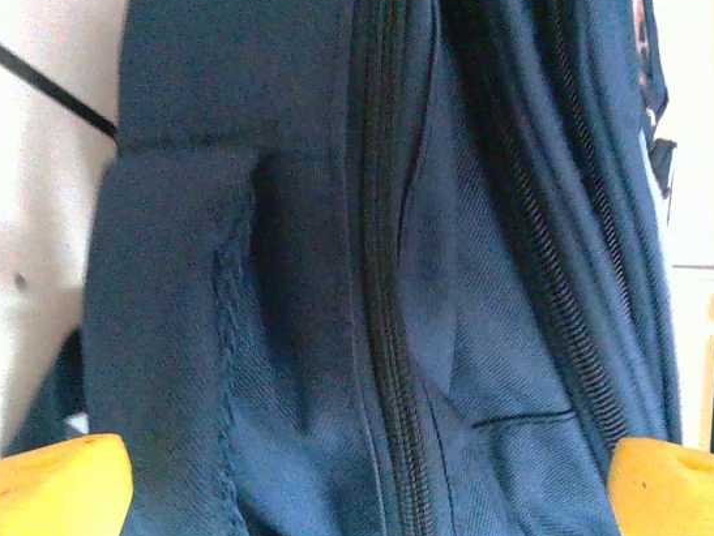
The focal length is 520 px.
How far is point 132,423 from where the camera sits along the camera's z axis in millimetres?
103

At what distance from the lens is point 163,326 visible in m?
0.102

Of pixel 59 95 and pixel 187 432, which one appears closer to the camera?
pixel 187 432

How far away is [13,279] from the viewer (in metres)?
0.118

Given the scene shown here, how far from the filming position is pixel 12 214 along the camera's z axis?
0.386ft

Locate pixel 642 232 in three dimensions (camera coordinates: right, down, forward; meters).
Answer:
(0.063, -0.008, 0.113)

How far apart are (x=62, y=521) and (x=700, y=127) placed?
0.618 metres

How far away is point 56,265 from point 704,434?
2.647 feet

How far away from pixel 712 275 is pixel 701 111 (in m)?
0.345

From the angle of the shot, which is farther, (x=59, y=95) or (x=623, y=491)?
(x=59, y=95)

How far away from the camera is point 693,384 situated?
711mm

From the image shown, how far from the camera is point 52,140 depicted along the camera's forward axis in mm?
124

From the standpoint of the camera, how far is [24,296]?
0.120 metres

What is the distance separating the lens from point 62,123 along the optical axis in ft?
0.410

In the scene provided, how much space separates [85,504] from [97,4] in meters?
0.117

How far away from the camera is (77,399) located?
13.0 cm

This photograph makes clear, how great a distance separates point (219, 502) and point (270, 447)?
0.019 m

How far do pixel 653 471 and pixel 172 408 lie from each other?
85 millimetres

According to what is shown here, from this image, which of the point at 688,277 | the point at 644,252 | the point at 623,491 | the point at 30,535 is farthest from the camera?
the point at 688,277

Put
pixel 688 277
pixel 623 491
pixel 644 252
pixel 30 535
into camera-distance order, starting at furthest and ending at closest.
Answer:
pixel 688 277, pixel 644 252, pixel 623 491, pixel 30 535

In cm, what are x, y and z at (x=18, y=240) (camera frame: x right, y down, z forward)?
(-7.8, -0.6, 11.9)

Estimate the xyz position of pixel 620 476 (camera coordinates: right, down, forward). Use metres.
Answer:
(0.048, 0.038, 0.092)
